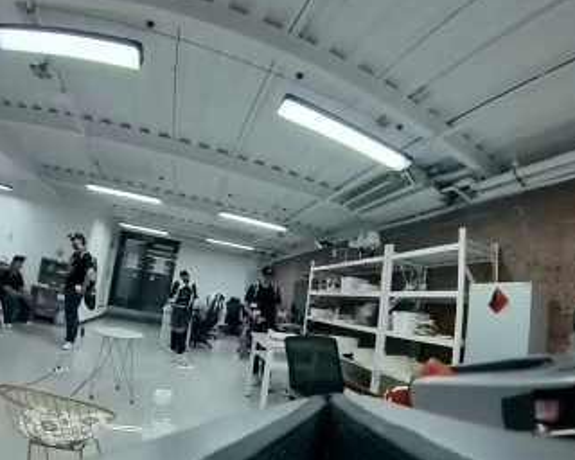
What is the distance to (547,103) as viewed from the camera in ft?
5.070

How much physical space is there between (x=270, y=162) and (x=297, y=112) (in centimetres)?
161.1

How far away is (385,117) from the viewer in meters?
2.327

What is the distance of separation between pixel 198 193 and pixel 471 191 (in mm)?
4346

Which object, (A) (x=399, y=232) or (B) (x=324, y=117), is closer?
(B) (x=324, y=117)

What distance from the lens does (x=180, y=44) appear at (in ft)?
6.254

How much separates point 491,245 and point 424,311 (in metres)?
1.142

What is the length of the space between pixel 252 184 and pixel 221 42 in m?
2.460

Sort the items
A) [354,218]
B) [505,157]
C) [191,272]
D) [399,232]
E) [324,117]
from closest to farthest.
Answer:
1. [324,117]
2. [505,157]
3. [399,232]
4. [354,218]
5. [191,272]

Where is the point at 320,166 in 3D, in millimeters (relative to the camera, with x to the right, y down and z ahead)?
(413, -818, 3419)

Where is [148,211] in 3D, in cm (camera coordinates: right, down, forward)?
(-292.4, -43.6, 549.6)

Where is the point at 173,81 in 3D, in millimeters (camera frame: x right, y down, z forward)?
(-1061, -1377, 2331)

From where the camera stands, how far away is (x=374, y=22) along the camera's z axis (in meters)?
1.503

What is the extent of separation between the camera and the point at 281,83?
2211mm

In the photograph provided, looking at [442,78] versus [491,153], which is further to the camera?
[491,153]

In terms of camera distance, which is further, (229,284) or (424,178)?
(229,284)

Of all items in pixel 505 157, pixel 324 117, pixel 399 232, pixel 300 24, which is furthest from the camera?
pixel 399 232

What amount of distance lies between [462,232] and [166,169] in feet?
13.483

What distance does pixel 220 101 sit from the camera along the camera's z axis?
8.331 ft

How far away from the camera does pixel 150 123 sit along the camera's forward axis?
3000mm

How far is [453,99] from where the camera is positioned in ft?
6.282

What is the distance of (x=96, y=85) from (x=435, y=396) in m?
3.431

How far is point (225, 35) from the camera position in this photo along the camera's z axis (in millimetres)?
1576
